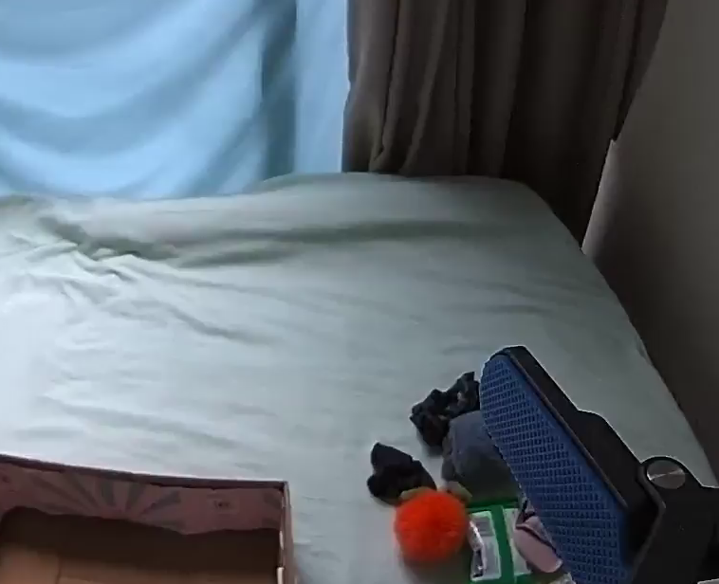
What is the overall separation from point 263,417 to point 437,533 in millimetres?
265

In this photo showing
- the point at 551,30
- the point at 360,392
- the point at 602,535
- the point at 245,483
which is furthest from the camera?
the point at 551,30

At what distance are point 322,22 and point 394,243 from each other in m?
0.432

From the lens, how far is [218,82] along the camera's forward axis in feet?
3.392

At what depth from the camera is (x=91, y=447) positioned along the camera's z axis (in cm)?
61.0

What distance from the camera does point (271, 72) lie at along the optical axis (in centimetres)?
104.7

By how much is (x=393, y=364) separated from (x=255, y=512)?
12.00 inches

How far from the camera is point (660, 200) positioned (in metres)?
0.903

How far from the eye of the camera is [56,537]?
0.507m

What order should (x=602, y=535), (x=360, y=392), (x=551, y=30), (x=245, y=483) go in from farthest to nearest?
(x=551, y=30)
(x=360, y=392)
(x=245, y=483)
(x=602, y=535)

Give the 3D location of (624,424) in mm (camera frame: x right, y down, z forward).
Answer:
(357, 184, 710)

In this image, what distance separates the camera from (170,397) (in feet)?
2.236

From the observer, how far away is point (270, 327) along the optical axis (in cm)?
78.4

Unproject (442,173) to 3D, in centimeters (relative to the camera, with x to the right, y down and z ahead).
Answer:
(15.3, -20.9, 103.4)

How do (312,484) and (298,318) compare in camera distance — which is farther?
(298,318)

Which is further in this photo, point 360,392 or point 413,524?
point 360,392

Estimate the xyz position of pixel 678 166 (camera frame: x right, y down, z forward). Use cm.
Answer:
(53.5, -17.6, 84.6)

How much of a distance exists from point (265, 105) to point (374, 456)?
2.422 feet

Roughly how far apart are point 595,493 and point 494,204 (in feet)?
3.108

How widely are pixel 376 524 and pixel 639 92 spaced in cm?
81.5

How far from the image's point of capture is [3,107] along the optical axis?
948 millimetres

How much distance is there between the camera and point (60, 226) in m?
0.834

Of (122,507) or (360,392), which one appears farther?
(360,392)
